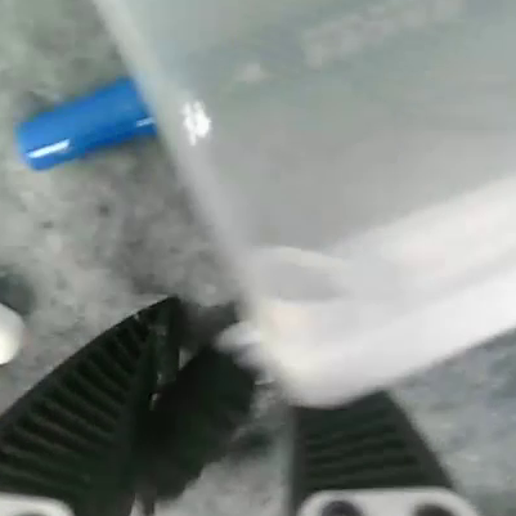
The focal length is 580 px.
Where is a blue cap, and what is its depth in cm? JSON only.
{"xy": [85, 121], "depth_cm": 11.1}
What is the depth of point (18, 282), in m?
0.13
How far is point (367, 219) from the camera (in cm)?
12.8
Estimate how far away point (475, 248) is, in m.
0.13
